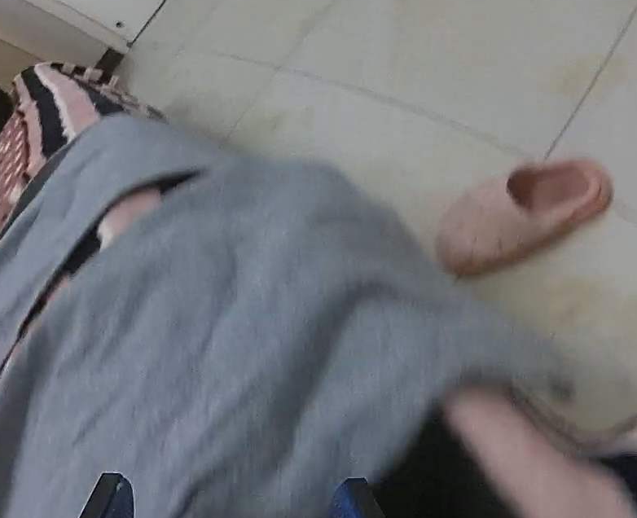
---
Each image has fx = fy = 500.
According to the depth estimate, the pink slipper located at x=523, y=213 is 601 millimeters from the camera.
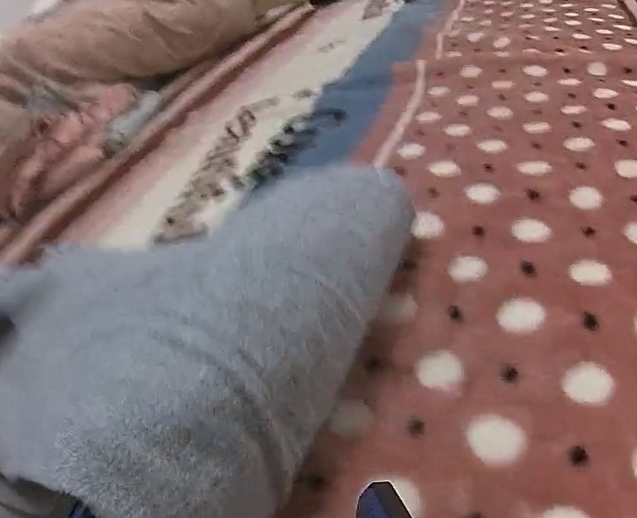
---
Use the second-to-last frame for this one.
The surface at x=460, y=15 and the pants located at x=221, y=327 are 989 millimeters apart.
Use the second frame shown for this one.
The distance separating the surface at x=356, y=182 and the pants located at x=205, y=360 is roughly 120 millimeters.
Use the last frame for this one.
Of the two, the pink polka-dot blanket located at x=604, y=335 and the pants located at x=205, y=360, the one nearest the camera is the pants.
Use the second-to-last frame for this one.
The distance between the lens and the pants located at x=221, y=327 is 165 millimeters.
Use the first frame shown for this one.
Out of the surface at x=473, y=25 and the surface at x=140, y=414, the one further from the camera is the surface at x=473, y=25.
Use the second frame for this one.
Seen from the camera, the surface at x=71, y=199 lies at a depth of 580 millimeters.
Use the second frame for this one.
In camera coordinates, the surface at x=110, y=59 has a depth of 832 millimeters.
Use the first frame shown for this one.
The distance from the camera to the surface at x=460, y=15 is 926 millimeters.
